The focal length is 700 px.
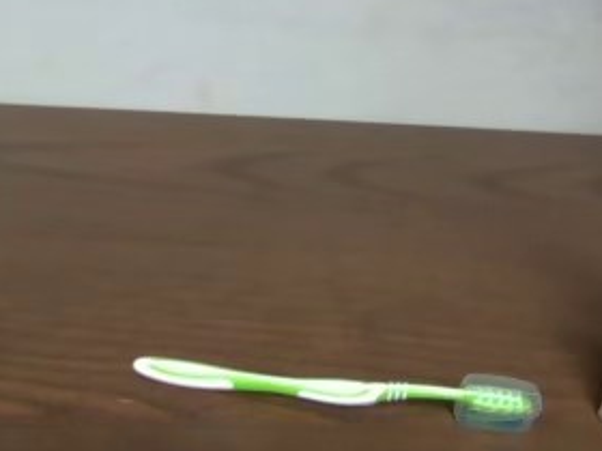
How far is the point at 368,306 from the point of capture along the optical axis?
0.401 m

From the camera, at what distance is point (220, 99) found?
23.94 inches

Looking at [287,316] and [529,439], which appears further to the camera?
[287,316]

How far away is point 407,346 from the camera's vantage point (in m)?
0.374

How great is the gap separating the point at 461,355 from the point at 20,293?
0.246m

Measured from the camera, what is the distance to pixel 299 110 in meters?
0.615

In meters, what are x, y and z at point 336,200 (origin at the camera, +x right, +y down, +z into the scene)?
(0.026, -0.018, 0.501)

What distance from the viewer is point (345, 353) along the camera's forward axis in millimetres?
366

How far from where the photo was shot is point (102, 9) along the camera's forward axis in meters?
0.567

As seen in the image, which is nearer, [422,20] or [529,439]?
[529,439]

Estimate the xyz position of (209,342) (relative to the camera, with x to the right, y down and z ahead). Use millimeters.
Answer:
(-48, 61, 367)

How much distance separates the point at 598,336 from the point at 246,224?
22.8 centimetres

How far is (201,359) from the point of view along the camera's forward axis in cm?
35.5

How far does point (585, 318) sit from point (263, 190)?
233 mm

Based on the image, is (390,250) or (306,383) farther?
(390,250)

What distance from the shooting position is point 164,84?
23.64 inches

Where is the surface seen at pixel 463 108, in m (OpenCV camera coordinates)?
(0.143, -0.103, 0.615)

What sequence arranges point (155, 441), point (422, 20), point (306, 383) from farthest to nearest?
point (422, 20)
point (306, 383)
point (155, 441)

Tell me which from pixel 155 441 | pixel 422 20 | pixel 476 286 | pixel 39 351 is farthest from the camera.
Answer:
pixel 422 20

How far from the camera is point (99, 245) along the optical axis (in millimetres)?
437

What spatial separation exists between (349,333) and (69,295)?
15.8 cm

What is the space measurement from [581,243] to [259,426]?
270 millimetres

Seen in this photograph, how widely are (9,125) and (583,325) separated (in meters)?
0.458
